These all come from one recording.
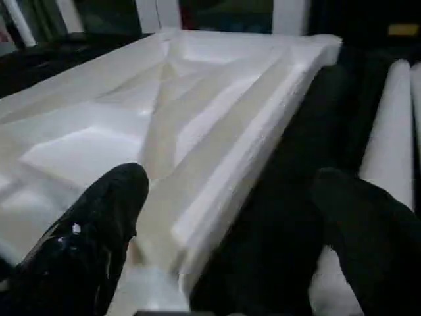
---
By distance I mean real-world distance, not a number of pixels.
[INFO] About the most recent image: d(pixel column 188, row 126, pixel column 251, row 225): 17.5cm.
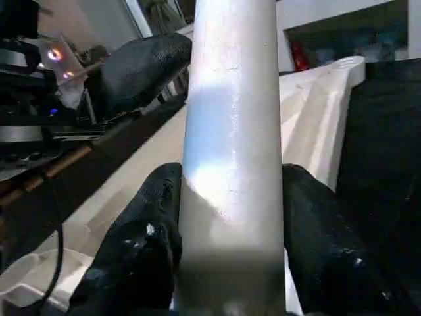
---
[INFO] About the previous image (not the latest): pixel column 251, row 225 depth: 24.2cm.
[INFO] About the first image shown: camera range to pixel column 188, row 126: 36.3cm.
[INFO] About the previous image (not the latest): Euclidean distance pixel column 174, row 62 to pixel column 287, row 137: 34.2cm.
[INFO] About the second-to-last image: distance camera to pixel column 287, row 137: 34.1cm.
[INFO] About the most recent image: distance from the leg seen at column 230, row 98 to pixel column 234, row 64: 1.4cm.
